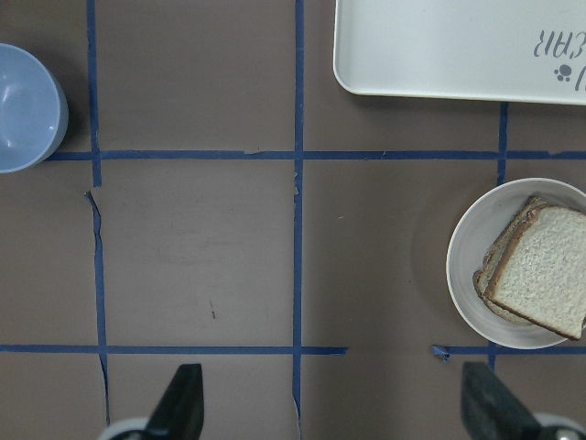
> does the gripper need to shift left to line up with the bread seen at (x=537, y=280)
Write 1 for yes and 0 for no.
0
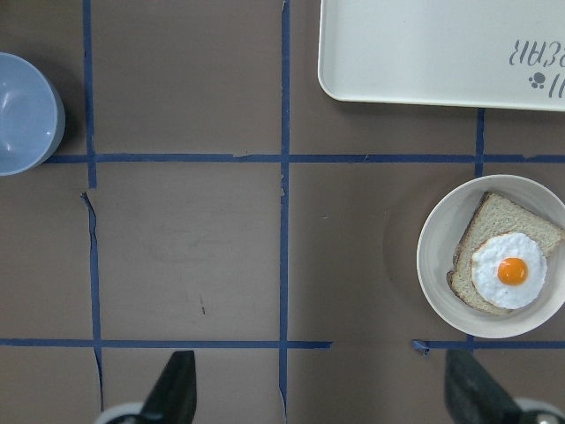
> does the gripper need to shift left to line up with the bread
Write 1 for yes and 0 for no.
0
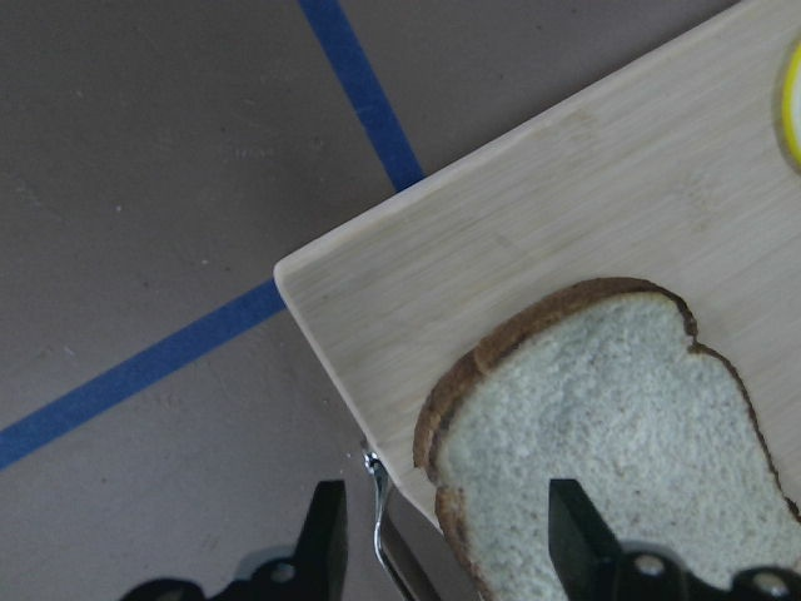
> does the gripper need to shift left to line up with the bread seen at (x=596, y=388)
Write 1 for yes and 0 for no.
0
